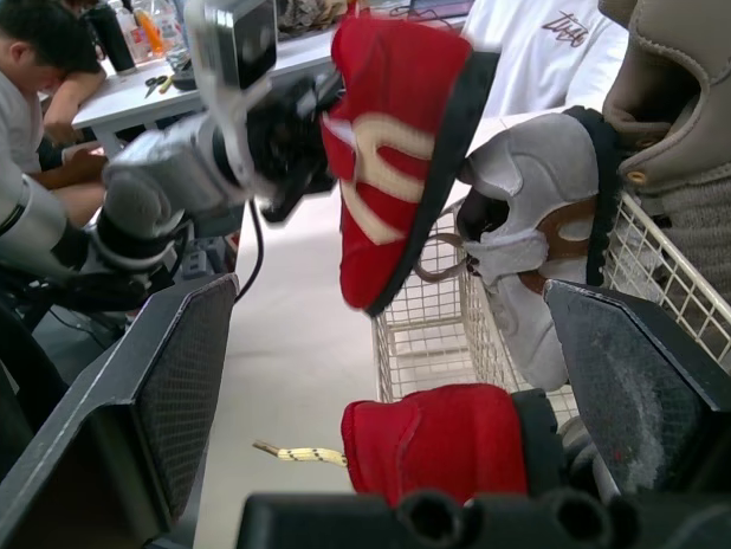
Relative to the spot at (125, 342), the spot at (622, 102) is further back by 13.6 cm.
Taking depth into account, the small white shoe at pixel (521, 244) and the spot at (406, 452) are 12.4 cm apart.
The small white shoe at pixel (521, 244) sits 22.2 cm from the camera.
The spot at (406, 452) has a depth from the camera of 13.9 cm.
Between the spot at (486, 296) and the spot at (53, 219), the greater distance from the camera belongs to the spot at (53, 219).
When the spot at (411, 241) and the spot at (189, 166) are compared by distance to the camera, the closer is the spot at (411, 241).
